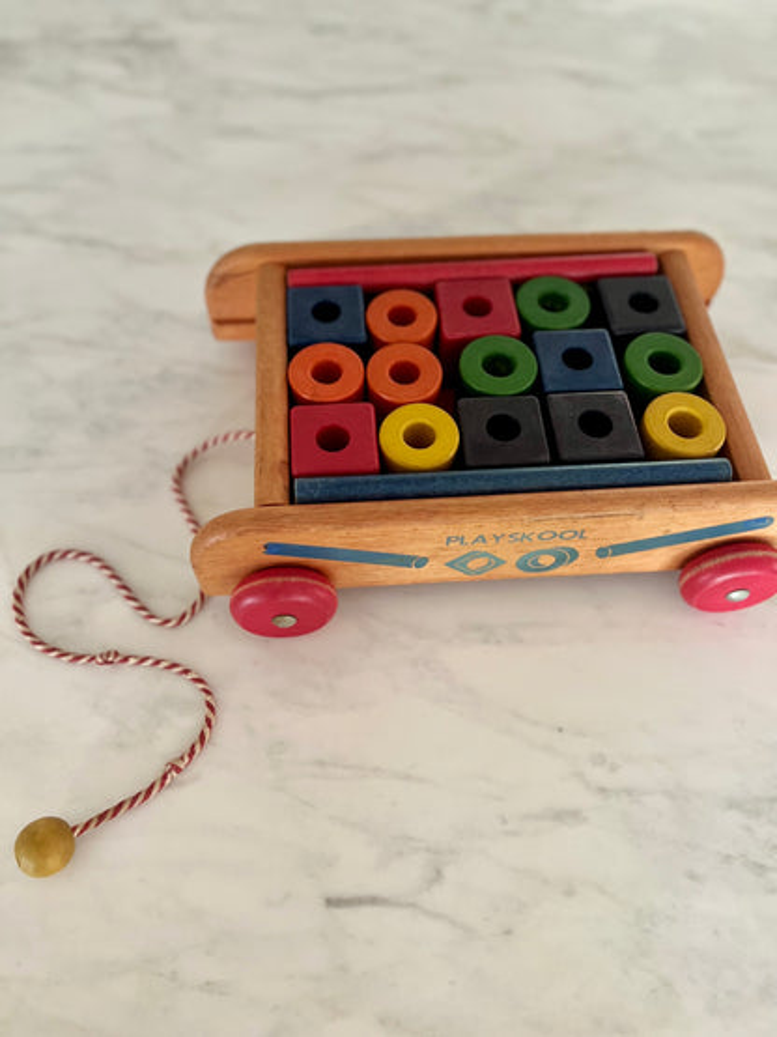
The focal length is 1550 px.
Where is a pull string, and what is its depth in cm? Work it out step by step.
Pixel: (58, 834)
Edge pixels: (55, 871), (204, 441)
Apparent span = sqrt((204 - 55)^2 + (871 - 441)^2) = 455 px
Actual span ≈ 19.8 cm
Depth = focal length * actual span / apparent span = 1550 * 19.8 / 455 = 67.5 cm
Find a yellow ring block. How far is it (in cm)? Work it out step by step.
Pixel: (682, 426)
Edge pixels: (641, 425), (725, 430)
Apparent span = sqrt((725 - 641)^2 + (430 - 425)^2) = 84 px
Actual span ≈ 3.9 cm
Depth = focal length * actual span / apparent span = 1550 * 3.9 / 84 = 72.0 cm
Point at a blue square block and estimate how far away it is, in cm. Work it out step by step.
Pixel: (578, 361)
Edge pixels: (535, 350), (619, 372)
Apparent span = sqrt((619 - 535)^2 + (372 - 350)^2) = 87 px
Actual span ≈ 4.2 cm
Depth = focal length * actual span / apparent span = 1550 * 4.2 / 87 = 74.8 cm
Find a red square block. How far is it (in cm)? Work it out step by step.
Pixel: (333, 440)
Edge pixels: (290, 440), (376, 440)
Apparent span = 376 - 290 = 86 px
Actual span ≈ 3.9 cm
Depth = focal length * actual span / apparent span = 1550 * 3.9 / 86 = 70.3 cm
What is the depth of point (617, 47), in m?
1.016
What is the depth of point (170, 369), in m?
0.836
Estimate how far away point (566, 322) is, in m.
0.752
